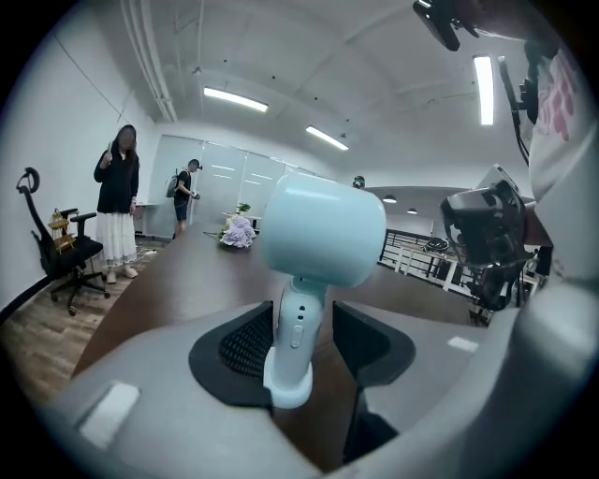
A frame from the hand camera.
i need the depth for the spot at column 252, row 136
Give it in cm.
326.8cm

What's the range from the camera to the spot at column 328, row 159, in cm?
474.4cm

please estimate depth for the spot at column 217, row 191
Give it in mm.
3120mm

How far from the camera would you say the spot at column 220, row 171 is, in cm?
306.2cm

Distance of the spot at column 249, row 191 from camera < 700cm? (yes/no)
Yes

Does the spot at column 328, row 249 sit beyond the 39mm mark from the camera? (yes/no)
Yes

